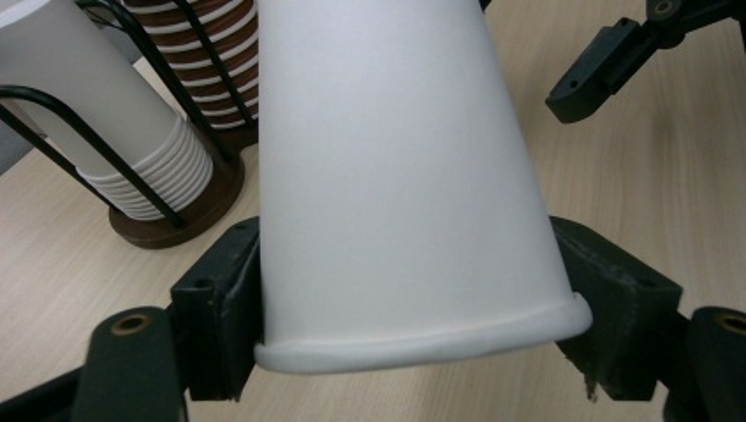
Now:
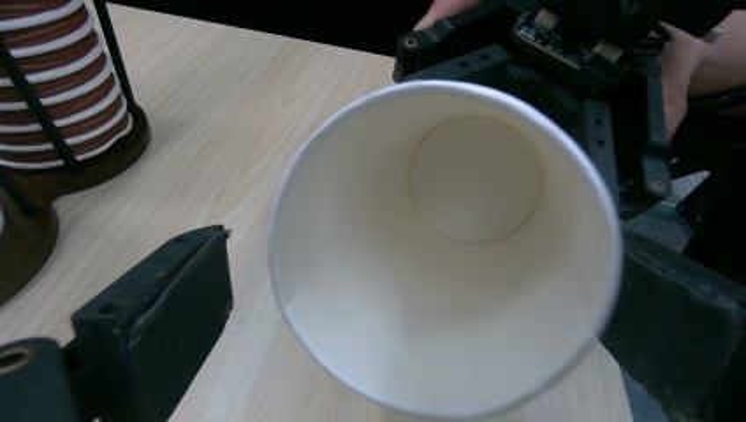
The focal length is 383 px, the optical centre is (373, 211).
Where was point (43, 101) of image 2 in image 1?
[230, 73]
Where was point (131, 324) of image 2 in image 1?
on the gripper
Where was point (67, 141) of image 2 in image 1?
[246, 104]
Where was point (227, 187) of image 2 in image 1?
hidden
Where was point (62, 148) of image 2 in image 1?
[243, 110]
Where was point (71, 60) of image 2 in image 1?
[244, 38]
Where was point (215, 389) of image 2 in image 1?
hidden
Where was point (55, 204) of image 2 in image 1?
[241, 153]
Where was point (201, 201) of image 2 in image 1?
hidden
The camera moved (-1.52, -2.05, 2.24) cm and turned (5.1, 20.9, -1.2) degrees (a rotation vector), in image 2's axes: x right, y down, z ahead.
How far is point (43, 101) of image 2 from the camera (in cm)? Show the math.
In image 1: (230, 73)
Lens distortion: small
With the camera's turn undone = (230, 73) rotated by (-5.1, -20.9, 1.2) degrees = (48, 78)
Disparity in y = 78 - 101 = -23 px
Pixels from centre = 78 - 211 = -133 px
Depth = (focal length * move down - pixels from centre * move ahead) / disparity = (383 * (-2.05) - (-133) * 2.24) / (-23) = (-785.15 - (-297.92)) / (-23) = -487.23 / (-23) = 21.2 cm
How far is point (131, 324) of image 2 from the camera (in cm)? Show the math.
In image 1: it moves with the camera, so can't triangulate
Estimated depth ≈ 5.9 cm
